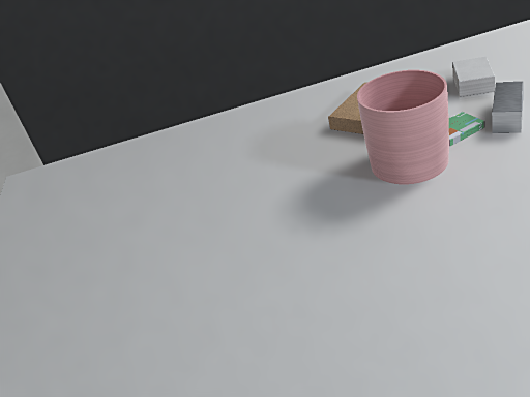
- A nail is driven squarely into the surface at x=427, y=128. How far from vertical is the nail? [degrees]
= 89
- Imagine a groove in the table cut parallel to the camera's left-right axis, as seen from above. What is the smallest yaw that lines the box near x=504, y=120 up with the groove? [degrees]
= 70
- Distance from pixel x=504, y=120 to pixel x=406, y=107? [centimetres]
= 11.8
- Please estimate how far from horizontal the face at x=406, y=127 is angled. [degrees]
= 89
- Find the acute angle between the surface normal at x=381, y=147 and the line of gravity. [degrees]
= 88
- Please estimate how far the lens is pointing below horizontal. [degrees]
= 34
